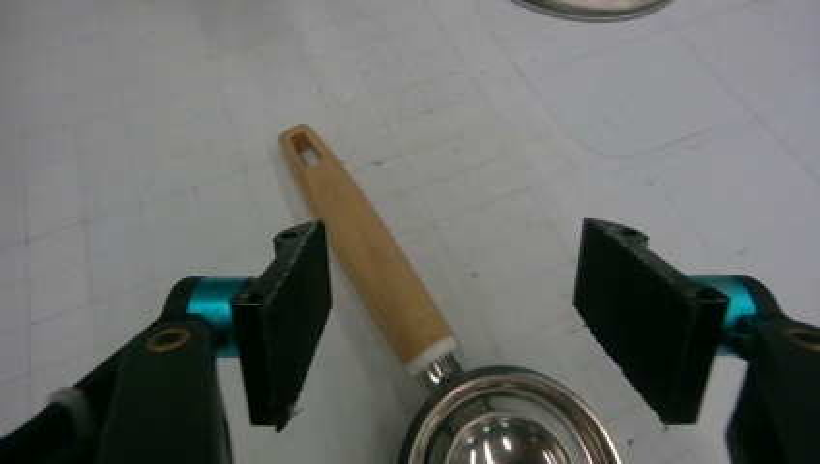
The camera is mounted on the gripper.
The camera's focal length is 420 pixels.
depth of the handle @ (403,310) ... 148 mm
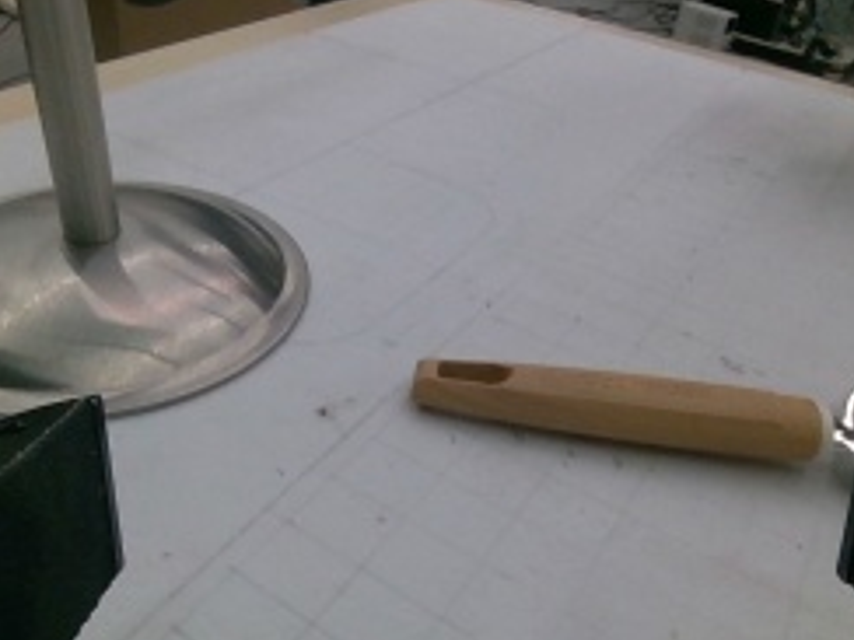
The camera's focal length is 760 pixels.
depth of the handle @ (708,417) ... 221 mm
